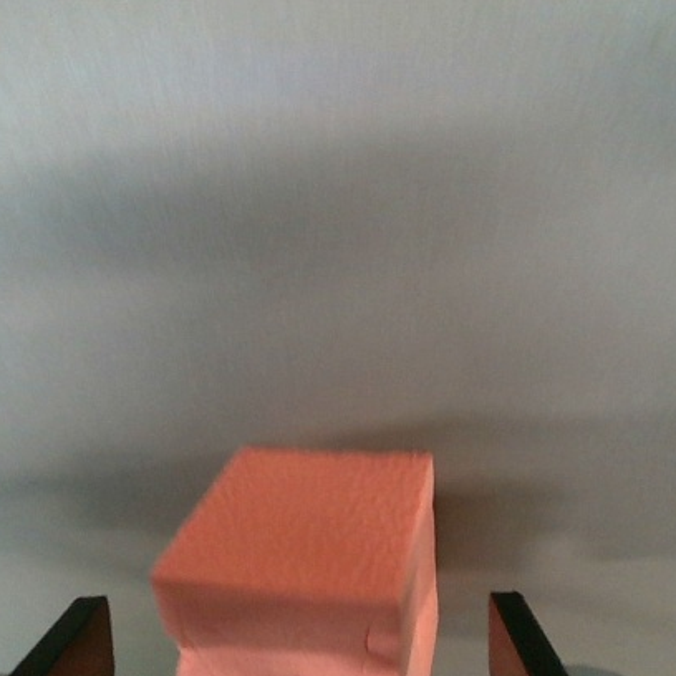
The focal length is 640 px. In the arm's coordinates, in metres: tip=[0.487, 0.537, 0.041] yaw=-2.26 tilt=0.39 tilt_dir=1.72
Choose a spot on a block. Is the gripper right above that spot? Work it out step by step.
Block: pixel (307, 618)
Spot straight below the gripper: (301, 605)
Error right in the image ≈ 0.008 m
Error up in the image ≈ 0.013 m (measured in the arm's xy plane; from this camera angle, the point appears below the landing spot)
Image right, in the arm's axes = (cos(yaw), sin(yaw)) = (cos(-2.26), sin(-2.26)) = (-0.636, -0.772)
Image up, in the arm's axes = (-sin(yaw), cos(yaw)) = (0.772, -0.636)
Move = error right × image right + error up × image up = 0.008 × (-0.636, -0.772) + 0.013 × (0.772, -0.636) = (0.005, -0.014) m
Goal = tip + move = (0.487, 0.537) + (0.005, -0.014) = (0.492, 0.523) m
Distance to move = √(0.005² + (-0.014)²) = 0.015 m
Lined up (within 0.02 m)? 0.015 < 0.02, so yes
